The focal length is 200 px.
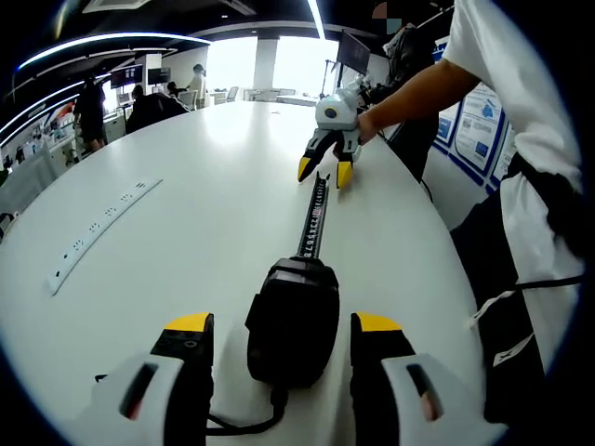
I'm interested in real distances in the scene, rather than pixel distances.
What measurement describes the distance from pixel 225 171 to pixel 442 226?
1.478 feet

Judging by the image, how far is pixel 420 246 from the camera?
10.09 inches

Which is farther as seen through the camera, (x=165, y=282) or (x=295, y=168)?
(x=295, y=168)

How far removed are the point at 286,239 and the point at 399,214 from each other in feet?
0.722

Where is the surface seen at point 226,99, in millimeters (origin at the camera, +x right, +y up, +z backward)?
(-1604, 3171, -3989)

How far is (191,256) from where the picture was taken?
0.641ft

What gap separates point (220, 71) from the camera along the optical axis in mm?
4057

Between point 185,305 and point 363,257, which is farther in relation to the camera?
point 363,257

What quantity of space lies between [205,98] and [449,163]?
14.455ft

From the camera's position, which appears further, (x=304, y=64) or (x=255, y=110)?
(x=304, y=64)

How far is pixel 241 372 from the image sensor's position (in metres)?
0.118

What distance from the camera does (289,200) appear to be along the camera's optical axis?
30.1cm

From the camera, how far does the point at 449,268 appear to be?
8.84 inches

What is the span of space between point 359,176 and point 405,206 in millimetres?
128

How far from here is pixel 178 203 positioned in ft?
0.864

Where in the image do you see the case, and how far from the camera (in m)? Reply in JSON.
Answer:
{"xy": [293, 321], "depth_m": 0.088}

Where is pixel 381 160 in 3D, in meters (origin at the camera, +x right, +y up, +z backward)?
(0.290, 0.212, -0.554)

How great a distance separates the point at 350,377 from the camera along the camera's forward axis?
0.396 feet
